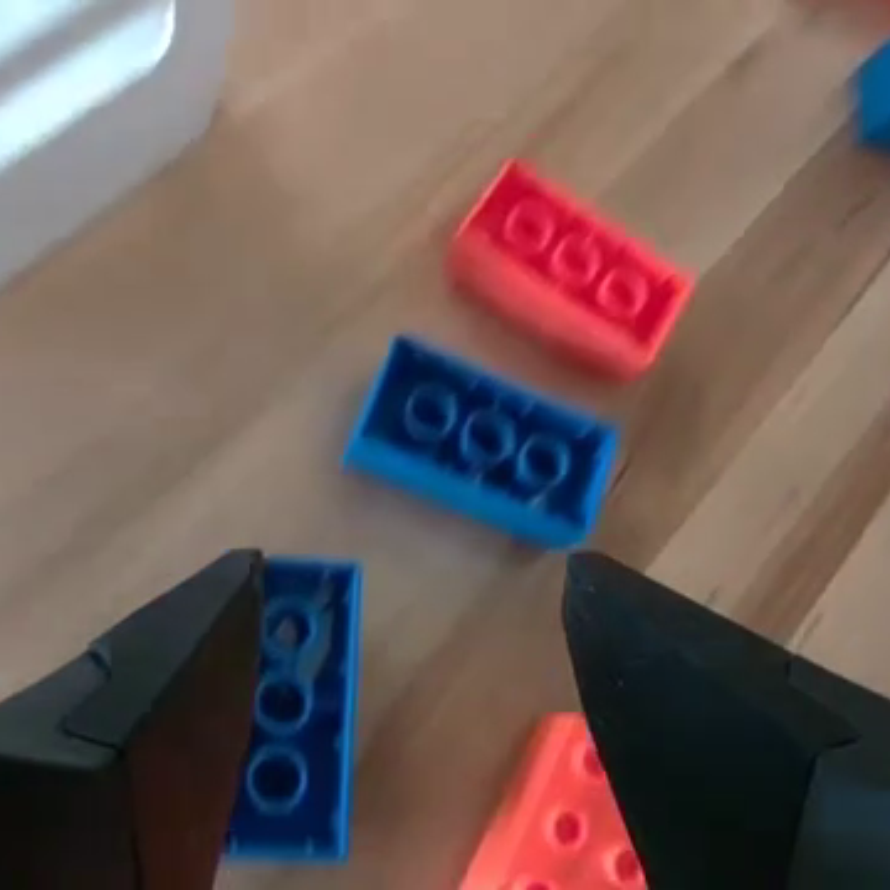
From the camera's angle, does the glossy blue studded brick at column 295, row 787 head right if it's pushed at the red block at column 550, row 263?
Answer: yes
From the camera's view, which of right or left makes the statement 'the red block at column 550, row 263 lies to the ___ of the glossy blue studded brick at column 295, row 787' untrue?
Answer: left
